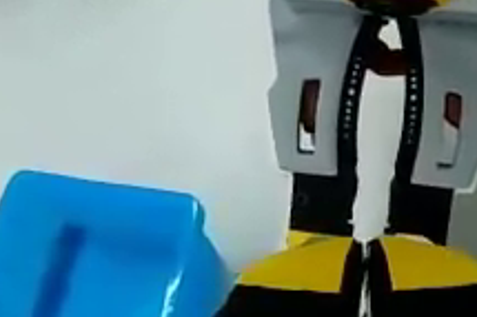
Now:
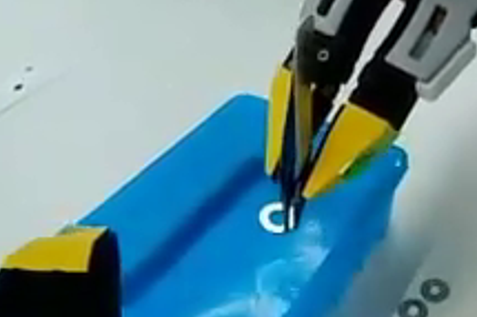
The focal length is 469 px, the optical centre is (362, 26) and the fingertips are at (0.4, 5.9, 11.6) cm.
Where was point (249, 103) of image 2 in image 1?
[32, 180]
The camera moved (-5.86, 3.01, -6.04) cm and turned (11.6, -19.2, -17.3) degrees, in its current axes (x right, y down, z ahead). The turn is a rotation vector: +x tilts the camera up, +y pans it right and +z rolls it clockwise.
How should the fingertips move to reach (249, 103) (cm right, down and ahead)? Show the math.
Match in image 1: (32, 180)
Lens distortion: significant, but it mostly cancels in the depth
Without the rotation = (32, 180) rotated by (-11.6, 19.2, 17.3) degrees = (175, 180)
Shift in y = 180 - 103 = 77 px
Pixels from centre = 180 - 26 = 154 px
Depth = (focal length · move down - pixels from centre · move ahead) / shift = (469 · 3.01 - 154 · (-6.04)) / 77 = (1411.69 - (-930.16)) / 77 = 2341.85 / 77 = 30.4 cm
Right of the camera ≈ -7.5 cm
Down from the camera ≈ 5.1 cm
Offset = (right, down, depth) - fingertips = (-7.5, 5.1, 30.4) - (0.4, 5.9, 11.6) = (-7.9, -0.8, 18.8) cm
Between the fingers? no
